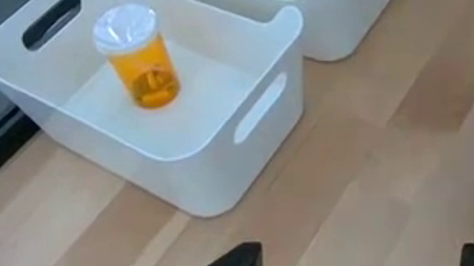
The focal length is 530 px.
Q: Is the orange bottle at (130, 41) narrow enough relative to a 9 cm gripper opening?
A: yep
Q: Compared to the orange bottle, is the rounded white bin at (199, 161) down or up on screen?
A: down
